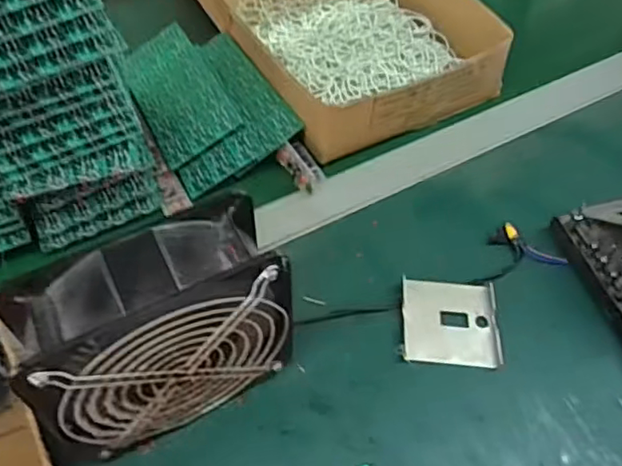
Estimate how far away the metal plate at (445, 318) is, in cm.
43.6
